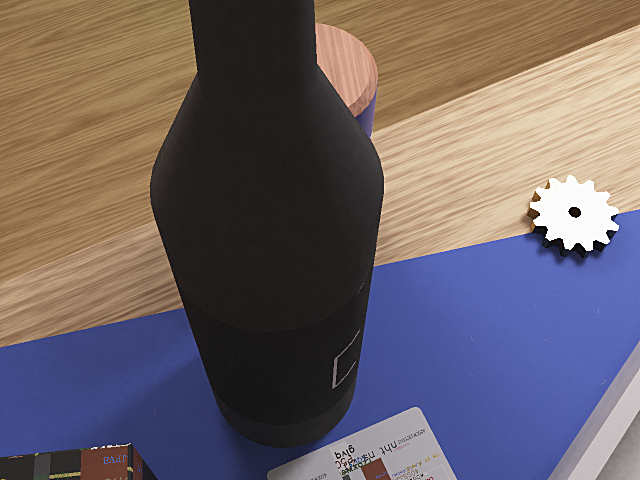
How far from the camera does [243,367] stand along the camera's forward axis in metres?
0.304

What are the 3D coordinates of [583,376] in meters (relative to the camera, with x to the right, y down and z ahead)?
(0.140, 0.073, 0.420)

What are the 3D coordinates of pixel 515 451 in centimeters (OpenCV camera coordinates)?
(9.9, 10.7, 40.0)

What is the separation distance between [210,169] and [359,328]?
0.123 meters

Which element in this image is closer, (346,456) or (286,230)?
(286,230)

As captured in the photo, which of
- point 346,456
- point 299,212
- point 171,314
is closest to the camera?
point 299,212

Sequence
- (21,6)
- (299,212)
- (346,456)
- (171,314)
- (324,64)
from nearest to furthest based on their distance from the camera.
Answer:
(299,212) → (324,64) → (346,456) → (171,314) → (21,6)

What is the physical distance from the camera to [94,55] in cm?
143.7

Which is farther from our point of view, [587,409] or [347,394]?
[587,409]

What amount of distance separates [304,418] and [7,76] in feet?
4.078

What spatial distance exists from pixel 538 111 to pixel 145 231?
0.259m

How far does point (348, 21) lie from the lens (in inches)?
58.45

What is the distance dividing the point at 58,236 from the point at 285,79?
1132 mm

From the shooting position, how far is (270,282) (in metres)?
0.237

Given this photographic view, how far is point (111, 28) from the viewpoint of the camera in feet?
4.824

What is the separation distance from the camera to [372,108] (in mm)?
370

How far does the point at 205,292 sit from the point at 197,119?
6.5 cm

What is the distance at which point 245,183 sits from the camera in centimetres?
21.6

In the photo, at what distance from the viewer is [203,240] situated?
23.3 centimetres

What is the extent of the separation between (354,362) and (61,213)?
1.022 m

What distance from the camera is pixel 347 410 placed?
410mm

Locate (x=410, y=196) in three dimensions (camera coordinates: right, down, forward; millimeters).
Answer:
(54, -26, 475)
